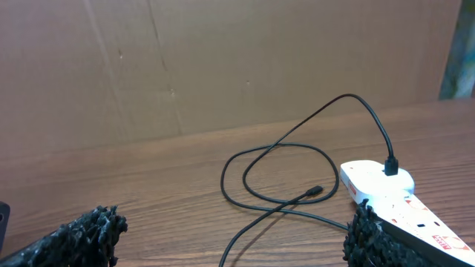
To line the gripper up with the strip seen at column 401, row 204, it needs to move 19.7 cm right.
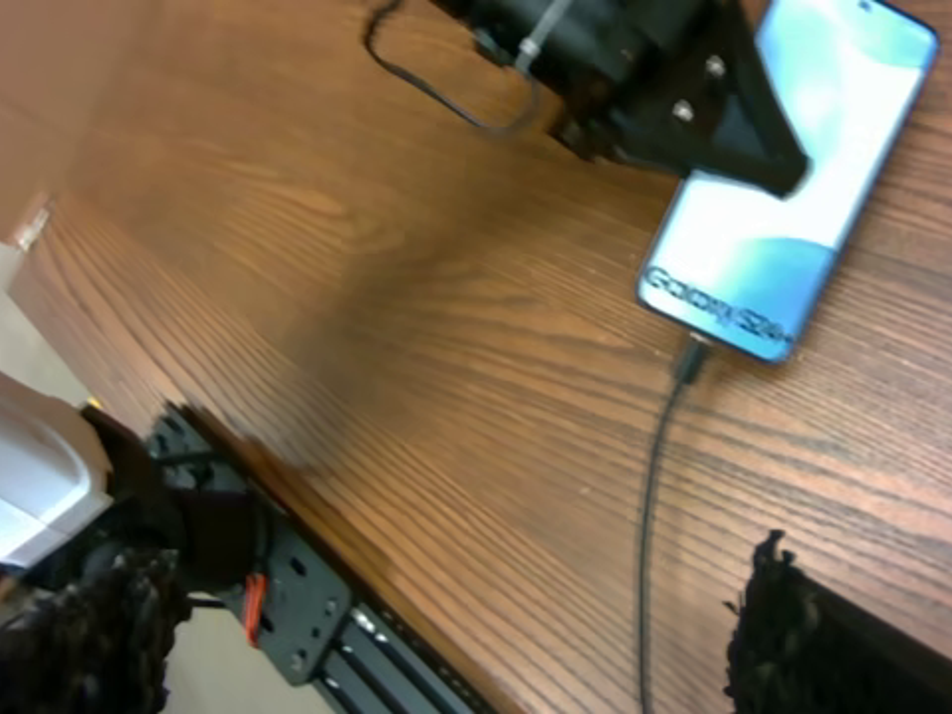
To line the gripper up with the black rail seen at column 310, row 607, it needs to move 9.3 cm left.
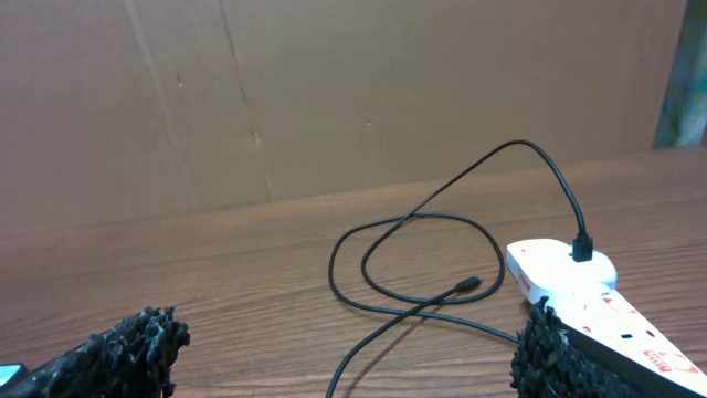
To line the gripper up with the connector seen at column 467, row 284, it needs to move 11.8 cm right.
